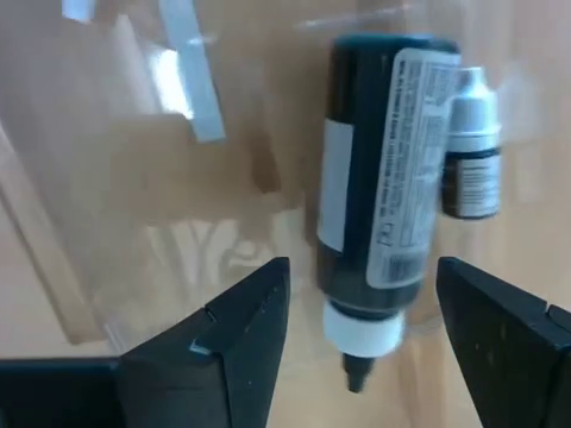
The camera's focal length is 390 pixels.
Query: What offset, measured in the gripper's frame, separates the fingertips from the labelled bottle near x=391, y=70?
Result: 0.3 cm to the right / 5.5 cm up / 0.2 cm forward
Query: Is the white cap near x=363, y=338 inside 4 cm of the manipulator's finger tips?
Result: Yes
